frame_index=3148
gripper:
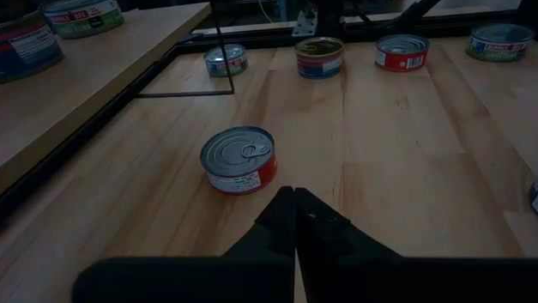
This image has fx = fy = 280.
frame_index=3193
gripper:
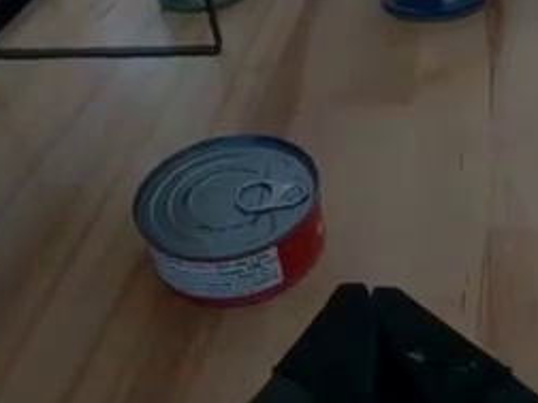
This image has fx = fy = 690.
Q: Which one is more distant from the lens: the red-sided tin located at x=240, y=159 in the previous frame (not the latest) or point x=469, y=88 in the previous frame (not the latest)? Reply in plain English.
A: Point x=469, y=88 in the previous frame (not the latest), by depth.
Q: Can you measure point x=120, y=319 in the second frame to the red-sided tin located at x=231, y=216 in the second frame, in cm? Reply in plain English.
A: It comes to 6.7 cm.
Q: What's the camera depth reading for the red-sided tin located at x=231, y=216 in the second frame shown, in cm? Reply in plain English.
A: Close to 30.6 cm.
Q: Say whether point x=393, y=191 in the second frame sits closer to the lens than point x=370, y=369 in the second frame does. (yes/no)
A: No
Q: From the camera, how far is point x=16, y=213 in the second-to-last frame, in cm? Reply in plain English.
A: 32.9 cm.
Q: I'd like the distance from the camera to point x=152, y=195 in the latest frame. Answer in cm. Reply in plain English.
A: I'd estimate 32.2 cm.
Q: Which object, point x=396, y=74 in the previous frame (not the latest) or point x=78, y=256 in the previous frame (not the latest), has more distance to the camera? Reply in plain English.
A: It would be point x=396, y=74 in the previous frame (not the latest).
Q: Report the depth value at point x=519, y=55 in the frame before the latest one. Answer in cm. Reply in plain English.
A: Maybe 43.6 cm.
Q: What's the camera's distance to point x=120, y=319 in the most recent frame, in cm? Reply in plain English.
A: It's roughly 31.1 cm from the lens.
